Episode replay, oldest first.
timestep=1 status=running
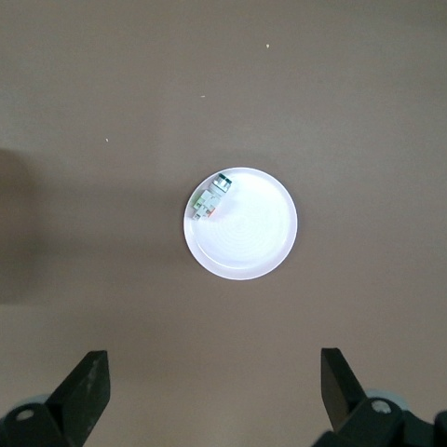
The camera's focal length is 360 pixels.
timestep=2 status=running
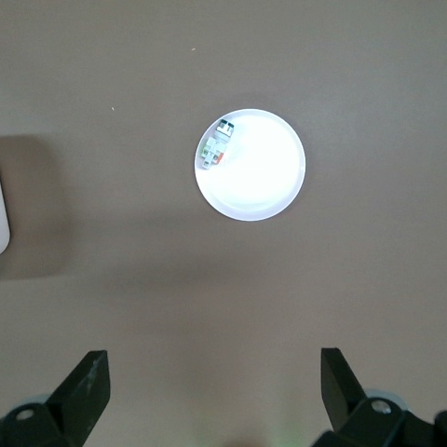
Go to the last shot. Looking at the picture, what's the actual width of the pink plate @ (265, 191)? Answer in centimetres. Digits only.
18.7
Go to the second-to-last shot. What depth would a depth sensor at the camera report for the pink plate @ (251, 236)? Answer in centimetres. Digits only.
60.4
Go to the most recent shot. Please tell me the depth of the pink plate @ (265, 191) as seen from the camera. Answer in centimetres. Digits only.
62.1
